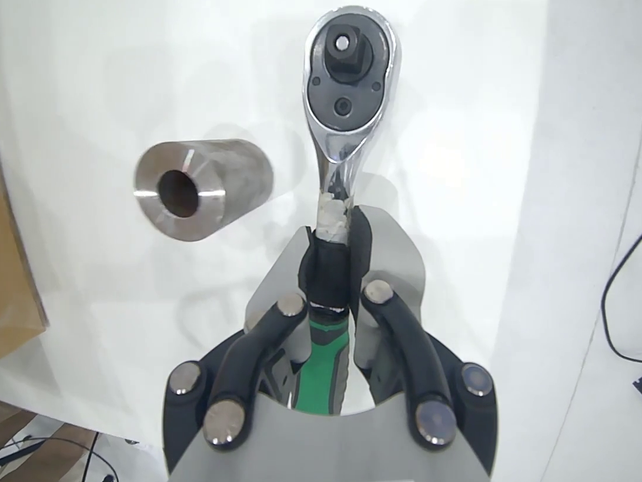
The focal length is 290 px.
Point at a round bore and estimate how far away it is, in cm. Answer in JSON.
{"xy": [179, 193], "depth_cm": 11.1}
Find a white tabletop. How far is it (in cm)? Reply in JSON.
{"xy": [151, 23], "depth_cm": 13.5}
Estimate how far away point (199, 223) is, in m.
0.107
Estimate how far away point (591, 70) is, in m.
0.590
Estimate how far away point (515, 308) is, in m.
0.739
